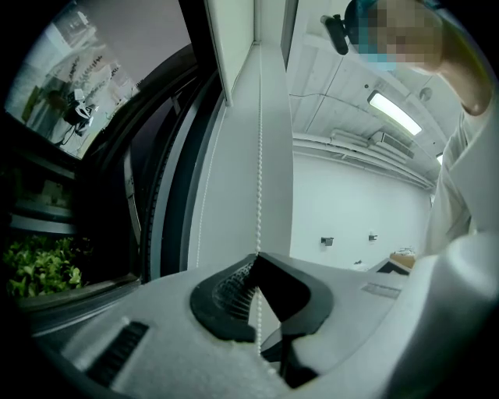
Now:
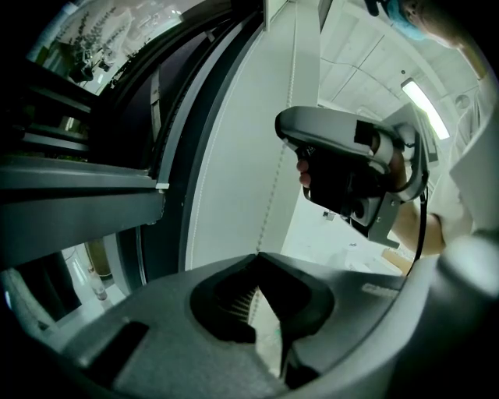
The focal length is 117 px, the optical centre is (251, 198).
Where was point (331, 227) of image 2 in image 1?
[332, 251]
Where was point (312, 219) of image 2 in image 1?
[311, 248]
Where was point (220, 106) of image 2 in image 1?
[195, 199]
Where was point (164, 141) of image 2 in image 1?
[147, 252]
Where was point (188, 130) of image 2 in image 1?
[168, 234]
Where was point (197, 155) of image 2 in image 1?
[182, 258]
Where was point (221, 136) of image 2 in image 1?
[202, 233]
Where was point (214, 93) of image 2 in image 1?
[185, 190]
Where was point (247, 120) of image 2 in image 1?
[224, 213]
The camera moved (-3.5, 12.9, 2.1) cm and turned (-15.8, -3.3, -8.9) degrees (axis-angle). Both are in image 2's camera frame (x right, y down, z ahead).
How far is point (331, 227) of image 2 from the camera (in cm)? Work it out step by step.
Same point in image 1: (332, 251)
Lens distortion: too large to triangulate
Depth by eye ≈ 166.2 cm
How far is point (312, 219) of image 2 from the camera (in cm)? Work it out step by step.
Same point in image 1: (311, 248)
Lens distortion: too large to triangulate
Depth by eye ≈ 172.0 cm
